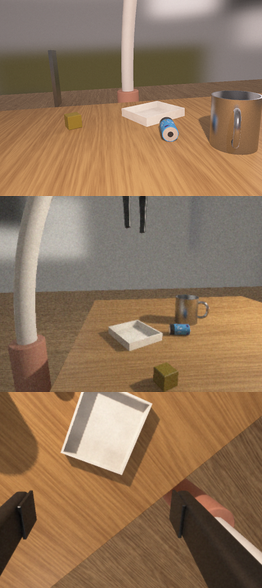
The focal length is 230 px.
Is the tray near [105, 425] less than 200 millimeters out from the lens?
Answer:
No
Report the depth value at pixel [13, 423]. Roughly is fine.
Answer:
379 millimeters
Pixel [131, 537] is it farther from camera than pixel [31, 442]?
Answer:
Yes
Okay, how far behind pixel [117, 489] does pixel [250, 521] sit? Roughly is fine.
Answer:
967 millimeters
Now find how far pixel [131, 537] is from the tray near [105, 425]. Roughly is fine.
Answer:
992 millimeters
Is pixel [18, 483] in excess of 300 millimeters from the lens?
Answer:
Yes
